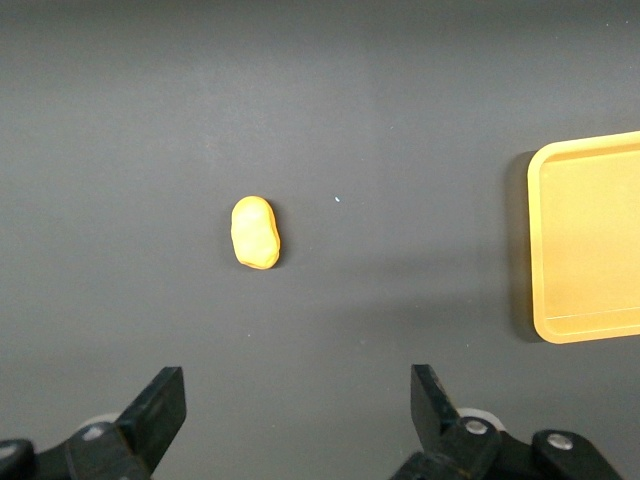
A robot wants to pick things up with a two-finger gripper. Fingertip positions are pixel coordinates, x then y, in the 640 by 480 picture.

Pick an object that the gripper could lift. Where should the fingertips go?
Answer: [[228, 237], [286, 226]]

